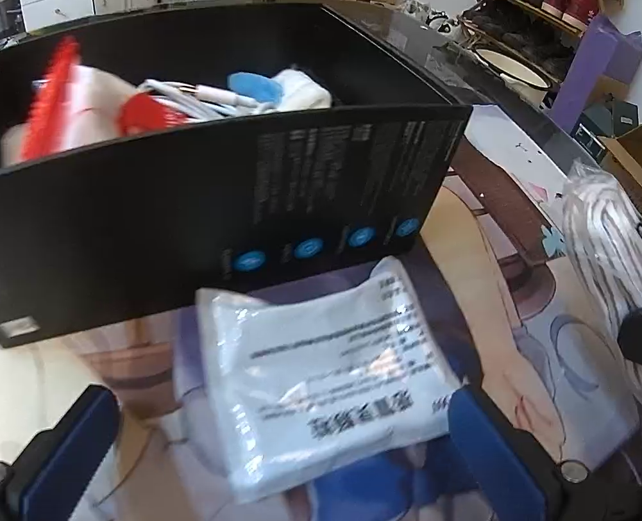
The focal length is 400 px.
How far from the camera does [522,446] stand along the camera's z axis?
0.254 feet

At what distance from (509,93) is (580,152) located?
100mm

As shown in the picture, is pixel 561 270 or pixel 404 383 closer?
pixel 404 383

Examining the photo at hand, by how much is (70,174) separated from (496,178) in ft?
0.752

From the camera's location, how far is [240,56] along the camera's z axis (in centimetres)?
18.1

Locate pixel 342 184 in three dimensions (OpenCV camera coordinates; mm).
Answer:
(7, -24, 122)

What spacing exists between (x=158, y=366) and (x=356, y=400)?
0.221 ft

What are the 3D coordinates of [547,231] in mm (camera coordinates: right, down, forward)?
(135, -18, 206)

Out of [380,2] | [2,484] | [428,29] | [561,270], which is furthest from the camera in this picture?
[380,2]

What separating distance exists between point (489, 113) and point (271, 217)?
0.845 ft

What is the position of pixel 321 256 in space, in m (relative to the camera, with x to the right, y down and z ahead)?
(0.000, -0.002, 0.148)

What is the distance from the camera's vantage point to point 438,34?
1.482ft

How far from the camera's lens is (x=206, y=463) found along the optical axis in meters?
0.105

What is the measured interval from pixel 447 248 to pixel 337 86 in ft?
0.316

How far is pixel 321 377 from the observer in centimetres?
12.4

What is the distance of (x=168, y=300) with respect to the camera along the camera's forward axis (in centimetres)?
13.1

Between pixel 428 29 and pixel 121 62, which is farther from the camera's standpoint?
pixel 428 29

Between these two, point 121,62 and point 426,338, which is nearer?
point 426,338

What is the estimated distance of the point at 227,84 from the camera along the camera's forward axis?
19.0cm

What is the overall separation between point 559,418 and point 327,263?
118mm

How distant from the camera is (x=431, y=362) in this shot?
13.0cm

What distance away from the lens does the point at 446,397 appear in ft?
0.410

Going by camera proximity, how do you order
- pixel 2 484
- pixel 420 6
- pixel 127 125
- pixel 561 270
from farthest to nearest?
pixel 420 6 > pixel 561 270 > pixel 127 125 > pixel 2 484
